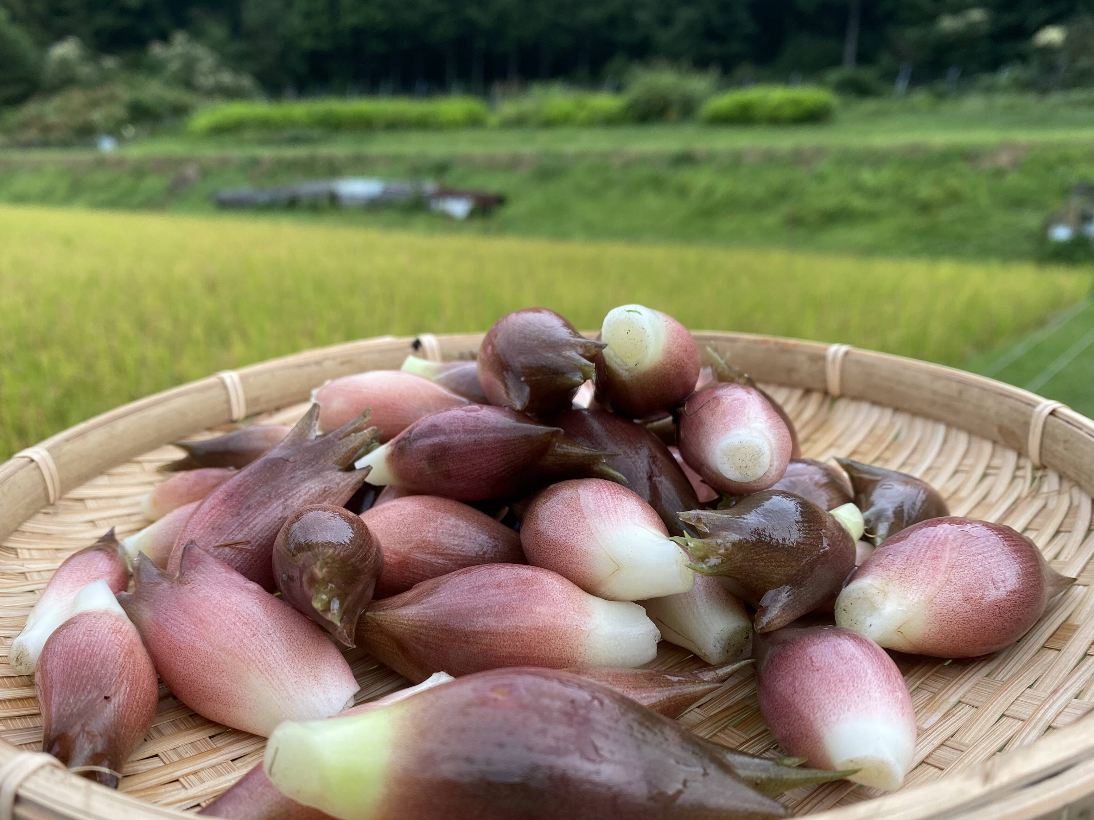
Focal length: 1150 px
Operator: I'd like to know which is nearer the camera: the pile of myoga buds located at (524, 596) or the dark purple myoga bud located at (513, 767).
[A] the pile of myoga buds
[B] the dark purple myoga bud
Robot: B
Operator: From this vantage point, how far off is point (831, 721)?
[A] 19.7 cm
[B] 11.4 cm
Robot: A
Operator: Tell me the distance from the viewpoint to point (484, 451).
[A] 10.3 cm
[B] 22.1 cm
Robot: B
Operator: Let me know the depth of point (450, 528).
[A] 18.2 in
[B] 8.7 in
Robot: B
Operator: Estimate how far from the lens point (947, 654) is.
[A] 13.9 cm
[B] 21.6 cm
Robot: B
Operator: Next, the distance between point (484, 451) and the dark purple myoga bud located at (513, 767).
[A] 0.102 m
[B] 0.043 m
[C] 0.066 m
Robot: C
